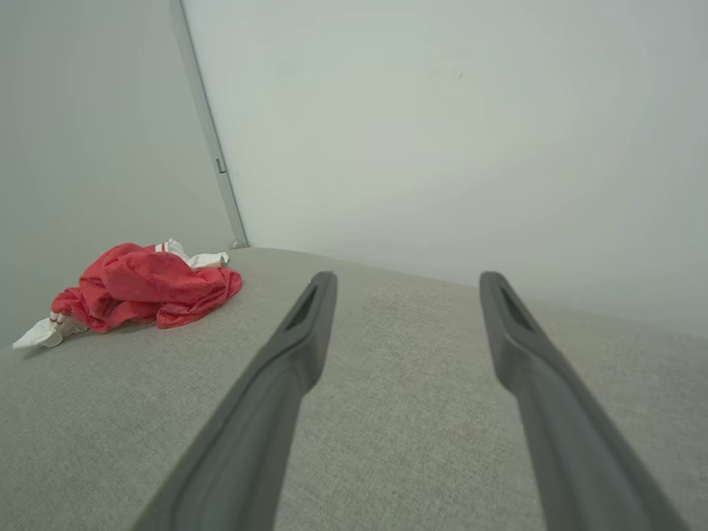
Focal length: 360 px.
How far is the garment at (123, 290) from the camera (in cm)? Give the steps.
Real span ≈ 8.6 cm
Edge pixels: (116, 246), (129, 322)
Span in the image = sqrt((129 - 116)^2 + (322 - 246)^2) = 77 px
Depth = focal length * real span / span in the image = 360 * 8.6 / 77 = 40.2 cm
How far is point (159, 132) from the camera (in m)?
0.803
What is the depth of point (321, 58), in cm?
66.3
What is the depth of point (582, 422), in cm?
6.4
